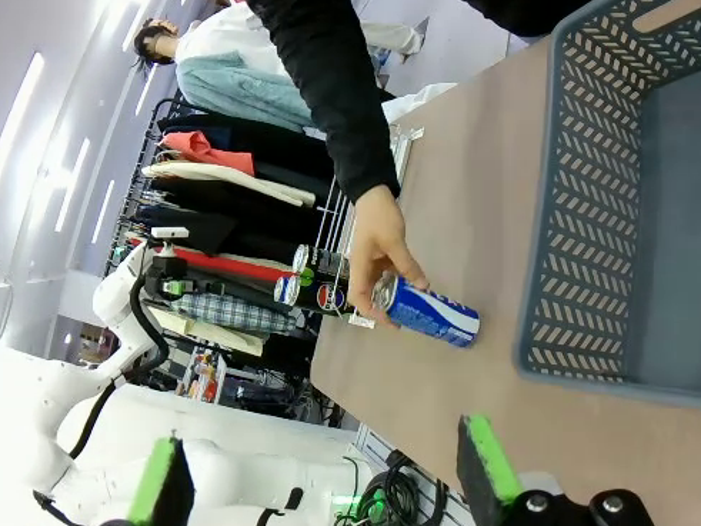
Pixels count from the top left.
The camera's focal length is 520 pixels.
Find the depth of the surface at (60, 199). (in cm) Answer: 378.1 centimetres from the camera.
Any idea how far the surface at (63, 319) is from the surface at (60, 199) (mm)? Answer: About 1209 millimetres.
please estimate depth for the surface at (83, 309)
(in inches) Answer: It's about 167.5 inches away.
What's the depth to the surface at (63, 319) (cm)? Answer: Its depth is about 429.8 centimetres.
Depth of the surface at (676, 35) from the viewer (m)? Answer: That's 0.349 metres.
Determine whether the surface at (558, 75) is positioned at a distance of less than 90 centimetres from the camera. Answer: Yes
